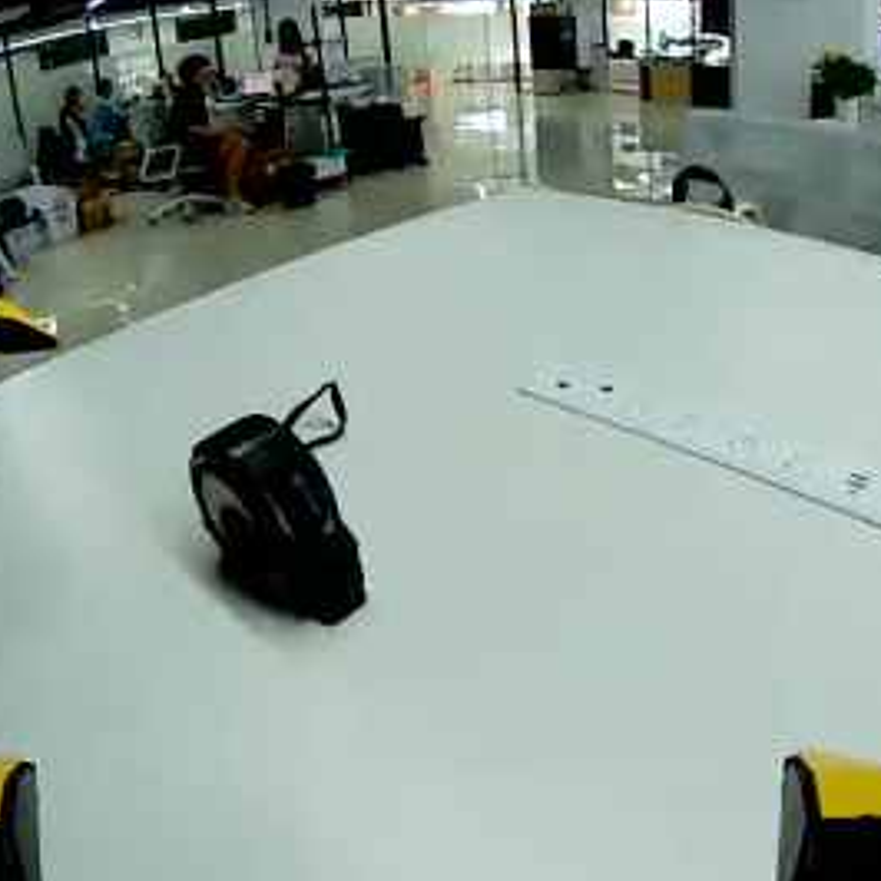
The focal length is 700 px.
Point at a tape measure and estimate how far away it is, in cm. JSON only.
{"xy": [279, 515], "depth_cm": 31.9}
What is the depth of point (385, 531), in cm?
39.6
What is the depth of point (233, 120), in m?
4.663
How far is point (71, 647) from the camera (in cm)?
33.0
